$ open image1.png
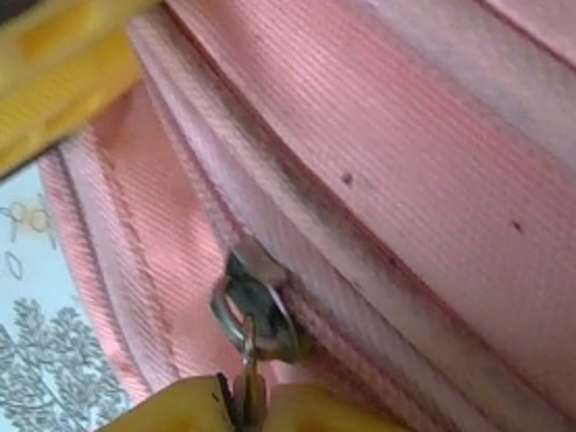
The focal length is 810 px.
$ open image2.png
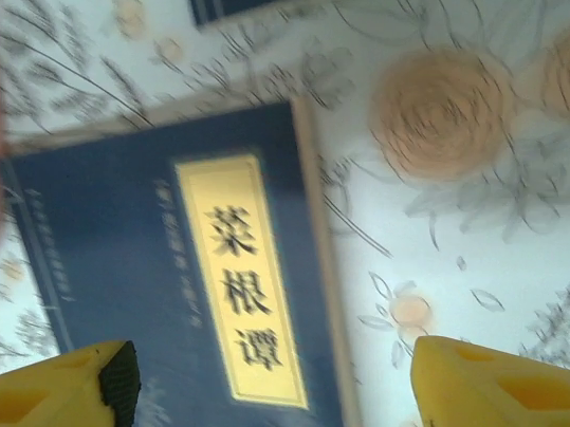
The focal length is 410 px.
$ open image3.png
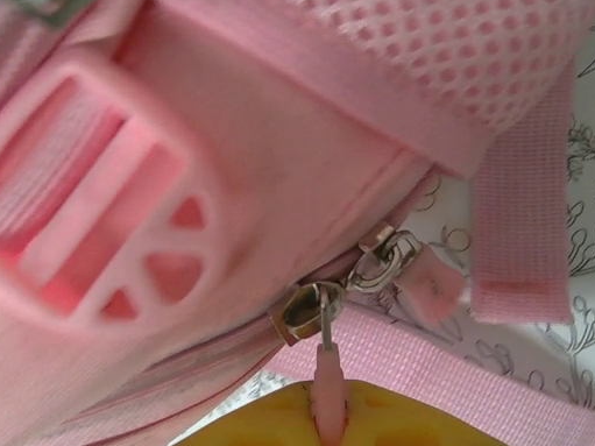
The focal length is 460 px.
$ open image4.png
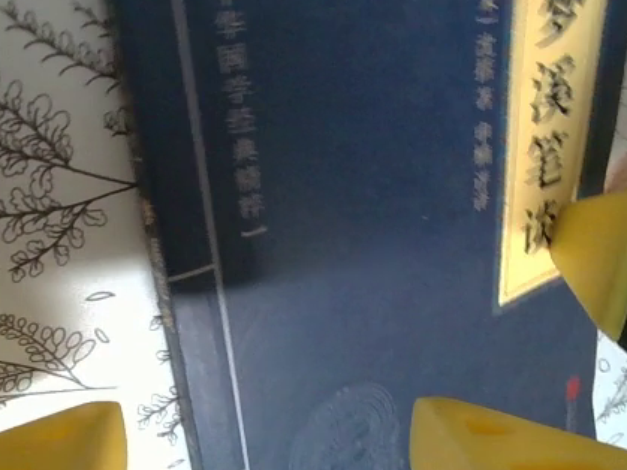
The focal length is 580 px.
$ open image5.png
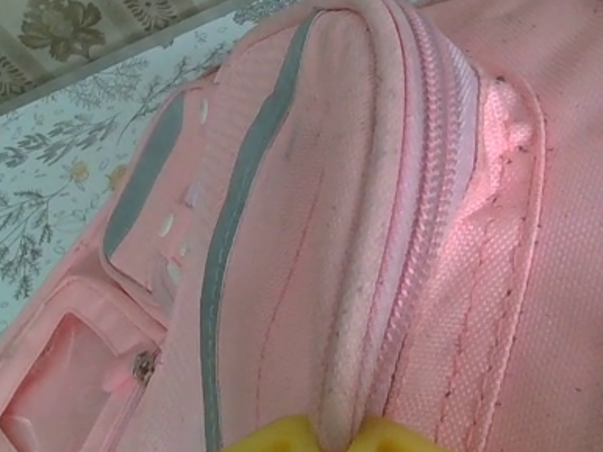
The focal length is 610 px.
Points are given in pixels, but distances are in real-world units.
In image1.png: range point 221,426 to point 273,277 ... 0.02 m
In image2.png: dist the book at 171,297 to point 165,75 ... 0.08 m
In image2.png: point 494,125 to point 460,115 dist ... 0.01 m
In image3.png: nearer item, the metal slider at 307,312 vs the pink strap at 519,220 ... the metal slider
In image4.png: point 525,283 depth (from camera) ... 0.16 m
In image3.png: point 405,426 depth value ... 0.07 m
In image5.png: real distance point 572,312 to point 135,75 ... 0.45 m
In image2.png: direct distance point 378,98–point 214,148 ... 0.05 m
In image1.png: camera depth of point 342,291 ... 0.09 m
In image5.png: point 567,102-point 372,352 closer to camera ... point 372,352
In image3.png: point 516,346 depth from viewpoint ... 0.13 m
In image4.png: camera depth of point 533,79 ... 0.14 m
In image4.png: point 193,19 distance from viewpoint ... 0.09 m
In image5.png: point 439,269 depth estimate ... 0.10 m
